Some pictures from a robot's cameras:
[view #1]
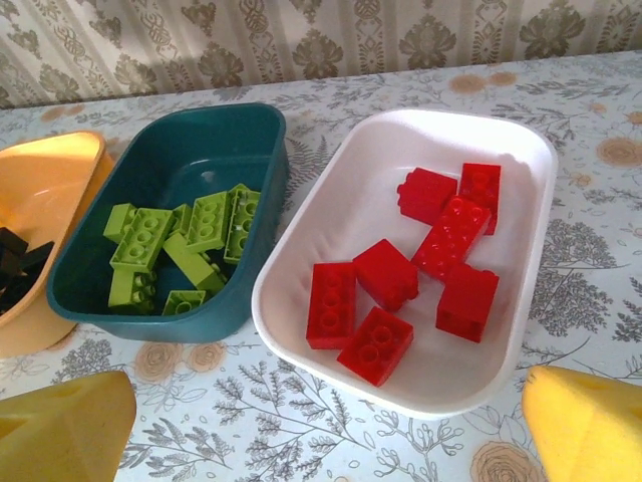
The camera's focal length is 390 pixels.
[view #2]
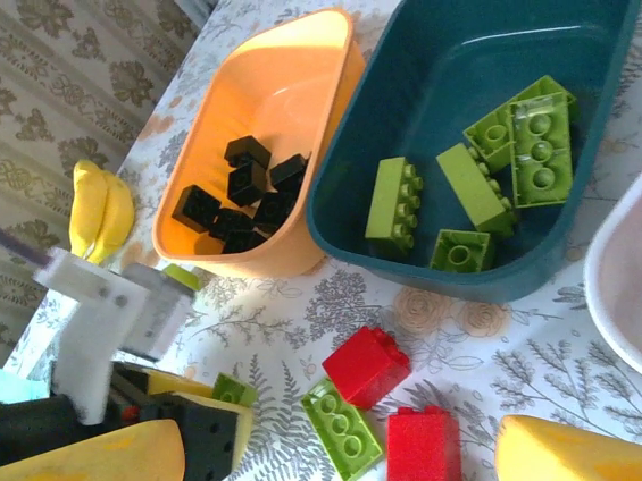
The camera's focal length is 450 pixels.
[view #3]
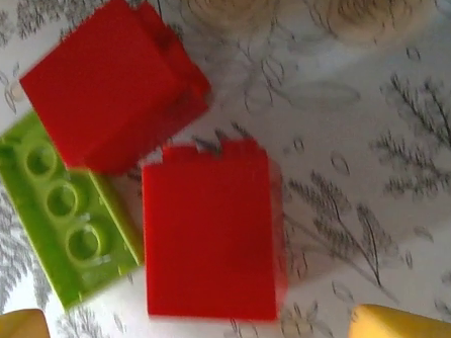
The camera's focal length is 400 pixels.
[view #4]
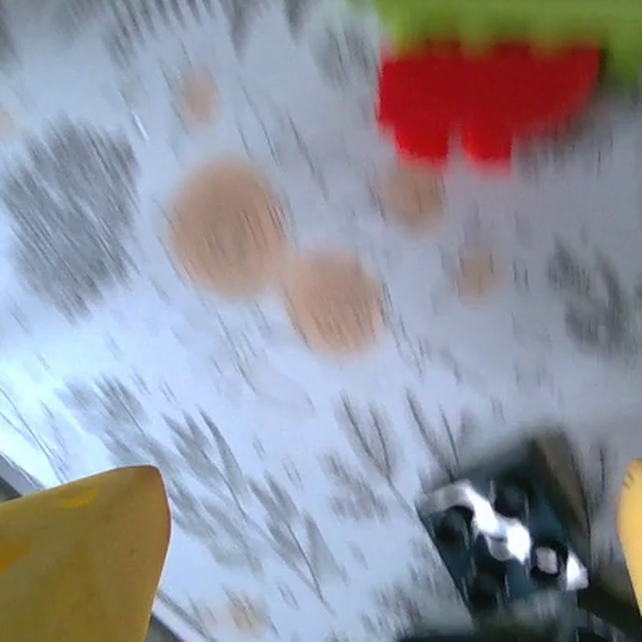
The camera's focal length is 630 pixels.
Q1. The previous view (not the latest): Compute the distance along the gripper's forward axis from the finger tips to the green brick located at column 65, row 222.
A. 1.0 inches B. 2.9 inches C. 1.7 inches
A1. C.

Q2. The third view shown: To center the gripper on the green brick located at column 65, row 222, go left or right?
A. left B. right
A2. A.

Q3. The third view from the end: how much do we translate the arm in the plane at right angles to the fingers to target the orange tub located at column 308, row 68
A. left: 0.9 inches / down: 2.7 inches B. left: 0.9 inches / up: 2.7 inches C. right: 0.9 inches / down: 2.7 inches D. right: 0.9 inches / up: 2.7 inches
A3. B.

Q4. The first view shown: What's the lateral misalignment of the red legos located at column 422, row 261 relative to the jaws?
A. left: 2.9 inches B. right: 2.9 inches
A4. B.

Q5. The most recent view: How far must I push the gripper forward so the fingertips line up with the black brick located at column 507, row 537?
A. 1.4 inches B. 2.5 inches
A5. A.

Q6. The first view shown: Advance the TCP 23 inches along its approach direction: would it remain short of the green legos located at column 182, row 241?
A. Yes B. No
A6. B.

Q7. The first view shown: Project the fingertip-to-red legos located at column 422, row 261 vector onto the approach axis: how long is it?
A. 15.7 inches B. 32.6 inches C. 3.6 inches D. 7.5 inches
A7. D.

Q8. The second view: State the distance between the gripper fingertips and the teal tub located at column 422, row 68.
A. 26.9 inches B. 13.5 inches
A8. B.

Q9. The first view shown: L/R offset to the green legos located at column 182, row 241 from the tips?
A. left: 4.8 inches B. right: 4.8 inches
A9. A.

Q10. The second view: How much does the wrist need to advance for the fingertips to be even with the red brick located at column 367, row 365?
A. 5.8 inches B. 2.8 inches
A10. A.

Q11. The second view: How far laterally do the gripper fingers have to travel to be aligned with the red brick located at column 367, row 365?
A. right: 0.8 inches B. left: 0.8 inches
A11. A.

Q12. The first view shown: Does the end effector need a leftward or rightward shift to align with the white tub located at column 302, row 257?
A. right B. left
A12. B.

